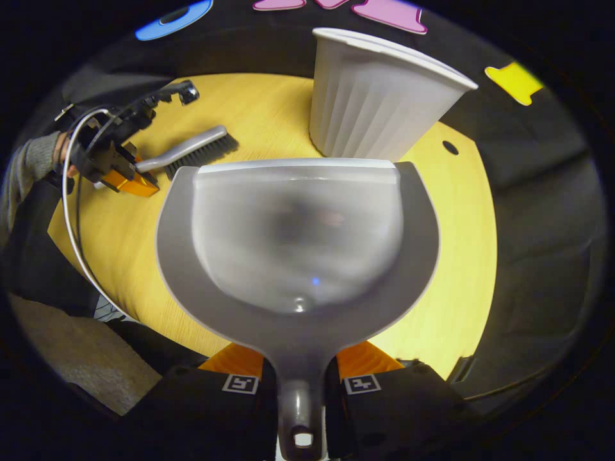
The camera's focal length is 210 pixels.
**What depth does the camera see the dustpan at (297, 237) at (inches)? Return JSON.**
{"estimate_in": 6.1}

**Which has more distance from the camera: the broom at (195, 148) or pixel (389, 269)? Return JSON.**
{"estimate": "broom at (195, 148)"}

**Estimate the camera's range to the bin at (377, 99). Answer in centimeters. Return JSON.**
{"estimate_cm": 17.0}

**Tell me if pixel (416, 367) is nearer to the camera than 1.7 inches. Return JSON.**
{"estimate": false}

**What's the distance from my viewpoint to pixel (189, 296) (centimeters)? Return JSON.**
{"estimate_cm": 10.4}

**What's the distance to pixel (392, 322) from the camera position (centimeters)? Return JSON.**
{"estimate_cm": 10.1}

